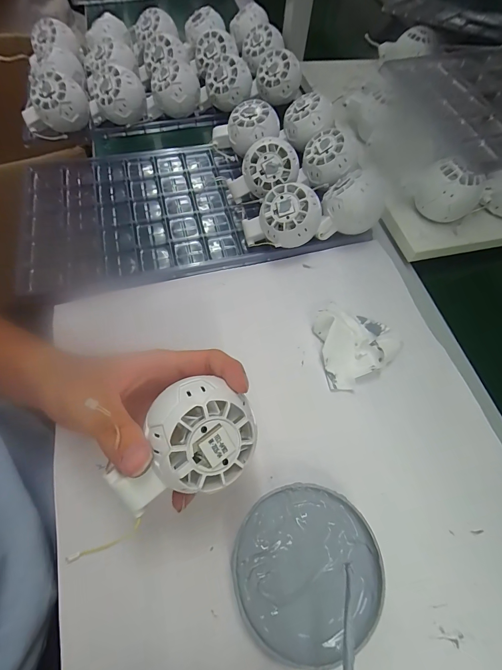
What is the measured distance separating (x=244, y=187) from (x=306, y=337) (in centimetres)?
19.0

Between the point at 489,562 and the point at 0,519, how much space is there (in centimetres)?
37.8

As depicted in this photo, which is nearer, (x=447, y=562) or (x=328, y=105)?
(x=447, y=562)

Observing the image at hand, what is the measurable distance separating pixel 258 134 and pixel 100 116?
218 mm

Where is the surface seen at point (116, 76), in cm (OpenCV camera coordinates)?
(-16.4, -31.6, 38.7)

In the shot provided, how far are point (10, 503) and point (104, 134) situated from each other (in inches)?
17.45

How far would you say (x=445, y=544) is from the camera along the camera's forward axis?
0.24 meters

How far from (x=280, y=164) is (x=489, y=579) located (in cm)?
40.1

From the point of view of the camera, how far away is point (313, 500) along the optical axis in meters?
0.24

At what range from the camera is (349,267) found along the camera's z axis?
0.35 meters

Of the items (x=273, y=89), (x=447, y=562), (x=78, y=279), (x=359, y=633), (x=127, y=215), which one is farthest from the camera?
(x=273, y=89)

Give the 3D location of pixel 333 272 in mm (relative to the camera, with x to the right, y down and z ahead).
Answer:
(90, -68, 347)

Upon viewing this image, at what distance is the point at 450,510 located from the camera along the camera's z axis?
25.4cm

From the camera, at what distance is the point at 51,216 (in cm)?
36.9

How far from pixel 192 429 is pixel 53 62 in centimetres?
53.4

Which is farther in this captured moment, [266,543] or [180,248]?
[180,248]

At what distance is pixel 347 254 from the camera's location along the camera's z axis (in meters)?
0.36

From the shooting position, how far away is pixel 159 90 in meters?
0.41

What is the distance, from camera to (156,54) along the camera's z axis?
429mm

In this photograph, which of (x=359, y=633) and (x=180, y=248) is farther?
(x=180, y=248)

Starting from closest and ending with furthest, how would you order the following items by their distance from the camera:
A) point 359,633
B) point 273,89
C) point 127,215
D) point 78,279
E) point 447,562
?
point 359,633
point 447,562
point 78,279
point 127,215
point 273,89

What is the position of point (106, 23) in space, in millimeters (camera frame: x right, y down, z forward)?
(-203, -439, 446)

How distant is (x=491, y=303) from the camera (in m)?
0.78
